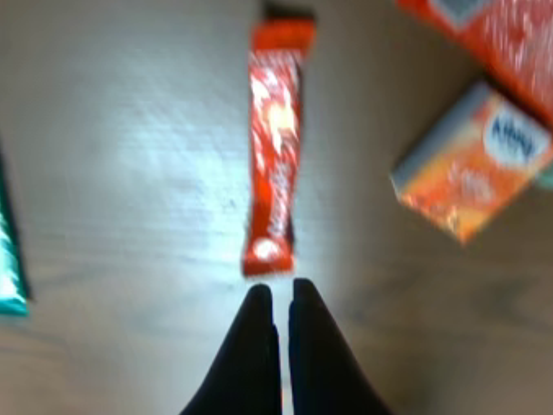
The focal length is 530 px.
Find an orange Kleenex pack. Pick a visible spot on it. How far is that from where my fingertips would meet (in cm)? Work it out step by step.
Where the fingertips would meet: at (268, 326), depth ≈ 9.5 cm
Orange Kleenex pack: at (472, 165), depth ≈ 26.6 cm
Forward = object depth − fingertip depth = 26.6 − 9.5 = 17.1 cm
Right of the fingertips ≈ 10.2 cm
Down from the fingertips ≈ -1.8 cm
Distance = √(forward² + right² + down²) = √(17.1² + 10.2² + (-1.8)²) = 20.0 cm
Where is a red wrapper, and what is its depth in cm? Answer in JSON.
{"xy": [283, 38], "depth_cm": 26.7}
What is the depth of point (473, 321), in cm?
35.2
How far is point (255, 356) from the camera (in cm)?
6.7
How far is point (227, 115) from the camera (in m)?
0.291
